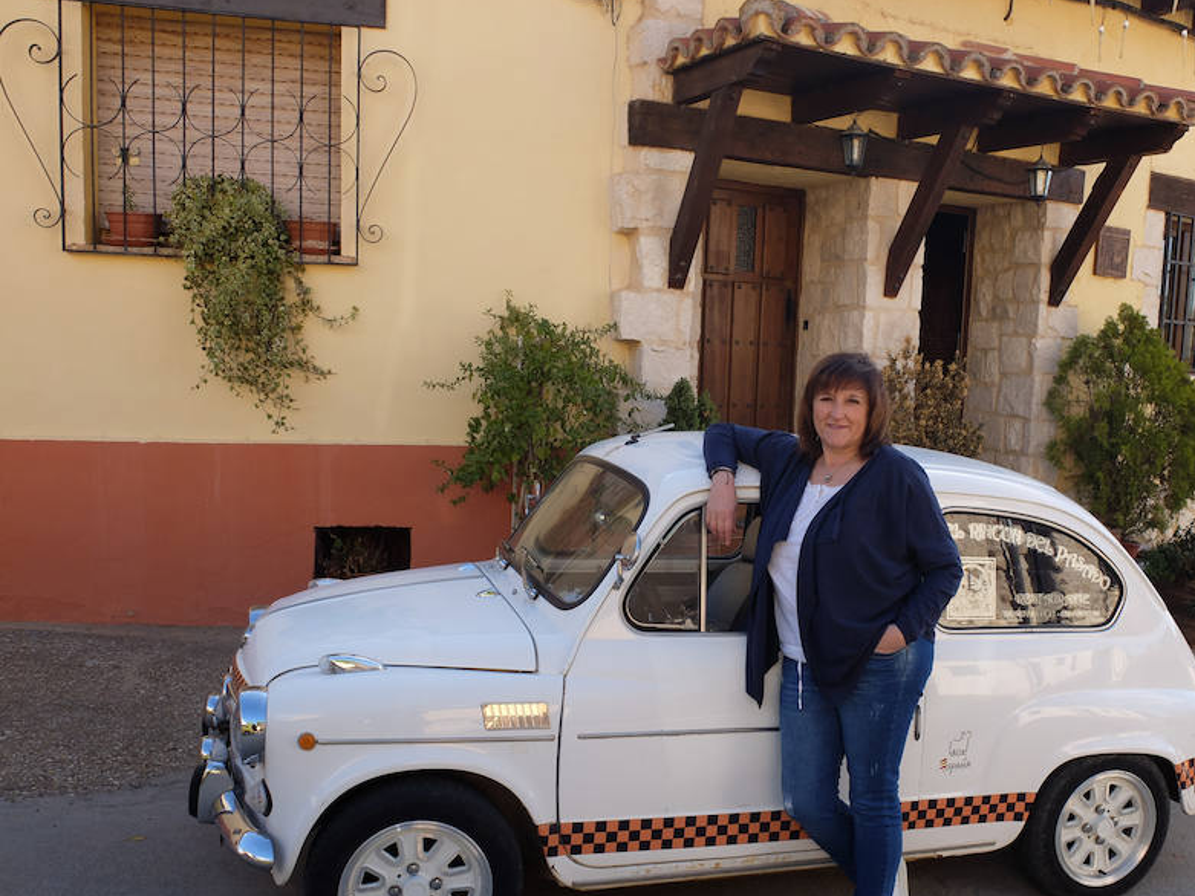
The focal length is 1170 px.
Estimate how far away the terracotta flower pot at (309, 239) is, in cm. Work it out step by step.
Endpoints: (289, 237), (339, 237)
Actual span: about 29.9 cm
Span in the image = 339 - 289 = 50 px
Depth = focal length * actual span / span in the image = 1170 * 29.9 / 50 = 699.7 cm
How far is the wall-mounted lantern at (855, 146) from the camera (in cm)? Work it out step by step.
Endpoints: (857, 119), (849, 170)
Actual span: about 34.6 cm
Span in the image = sqrt((857 - 849)^2 + (170 - 119)^2) = 52 px
Depth = focal length * actual span / span in the image = 1170 * 34.6 / 52 = 778.5 cm
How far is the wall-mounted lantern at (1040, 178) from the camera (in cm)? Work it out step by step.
Endpoints: (1043, 155), (1031, 199)
Actual span: about 33.7 cm
Span in the image = sqrt((1043 - 1031)^2 + (199 - 155)^2) = 46 px
Depth = focal length * actual span / span in the image = 1170 * 33.7 / 46 = 857.2 cm
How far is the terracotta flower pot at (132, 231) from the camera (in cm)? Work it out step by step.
Endpoints: (106, 229), (159, 229)
Actual span: about 31.1 cm
Span in the image = 159 - 106 = 53 px
Depth = focal length * actual span / span in the image = 1170 * 31.1 / 53 = 686.5 cm
